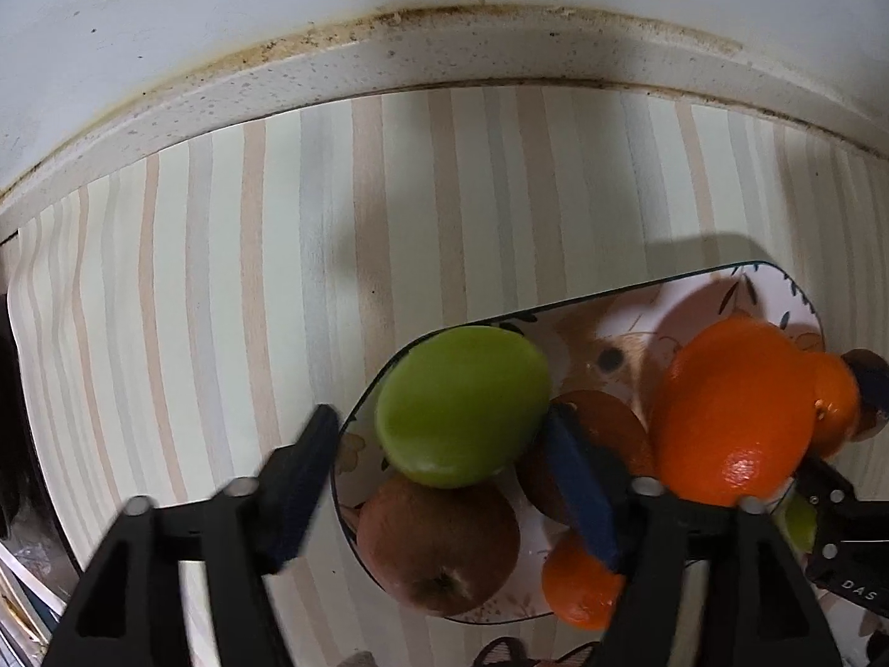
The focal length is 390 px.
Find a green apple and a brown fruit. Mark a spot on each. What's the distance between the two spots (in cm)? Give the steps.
Green apple: at (464, 402), depth ~ 10.9 cm
Brown fruit: at (440, 549), depth ~ 10.8 cm
Offset across the image ~ 5.2 cm
Depth offset = 10.9 - 10.8 = 0.1 cm
Total distance = sqrt(offset across the image**2 + depth offset**2) = sqrt(5.2**2 + 0.1**2) = 5.2 cm
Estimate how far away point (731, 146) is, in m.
0.168
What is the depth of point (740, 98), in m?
0.159
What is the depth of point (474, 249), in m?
0.175
